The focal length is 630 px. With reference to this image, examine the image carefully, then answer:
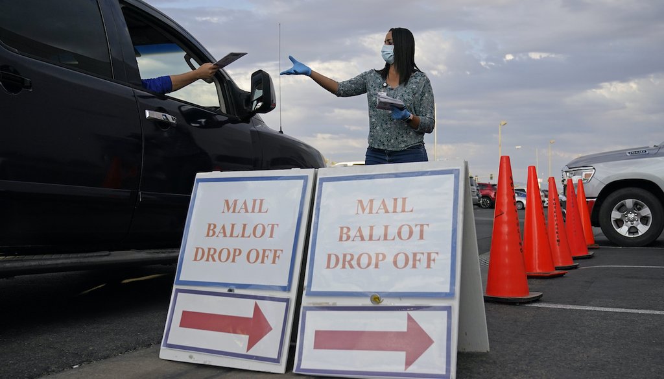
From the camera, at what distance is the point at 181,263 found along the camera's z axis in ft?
11.0

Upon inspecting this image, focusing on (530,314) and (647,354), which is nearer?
(647,354)

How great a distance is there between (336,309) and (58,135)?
1.75 metres

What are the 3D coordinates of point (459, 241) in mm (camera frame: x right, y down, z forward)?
(572, 231, 2830)

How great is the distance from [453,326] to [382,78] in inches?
90.9

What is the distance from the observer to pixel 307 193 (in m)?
3.21

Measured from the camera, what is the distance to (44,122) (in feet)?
10.7

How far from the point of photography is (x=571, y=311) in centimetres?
421

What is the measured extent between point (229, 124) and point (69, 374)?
2.31 m

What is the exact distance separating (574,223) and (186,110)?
5.98 meters

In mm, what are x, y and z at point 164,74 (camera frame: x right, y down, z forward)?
(-1198, -818, 4508)

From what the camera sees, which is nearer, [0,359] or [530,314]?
[0,359]

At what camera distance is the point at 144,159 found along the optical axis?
388cm

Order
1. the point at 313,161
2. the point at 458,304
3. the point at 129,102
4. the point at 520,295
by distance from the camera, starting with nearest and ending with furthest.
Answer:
1. the point at 458,304
2. the point at 129,102
3. the point at 520,295
4. the point at 313,161

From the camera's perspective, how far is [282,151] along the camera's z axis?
5207 millimetres

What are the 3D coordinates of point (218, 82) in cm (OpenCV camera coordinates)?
(-89, -85, 498)

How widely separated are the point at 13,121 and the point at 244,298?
4.71 feet

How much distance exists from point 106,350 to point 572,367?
2.30 metres

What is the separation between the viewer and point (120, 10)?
412cm

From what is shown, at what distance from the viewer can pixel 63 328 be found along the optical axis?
3777 mm

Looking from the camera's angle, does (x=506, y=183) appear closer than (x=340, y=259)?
No

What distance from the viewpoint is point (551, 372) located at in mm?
2820

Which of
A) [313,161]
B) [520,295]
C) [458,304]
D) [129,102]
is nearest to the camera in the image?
[458,304]
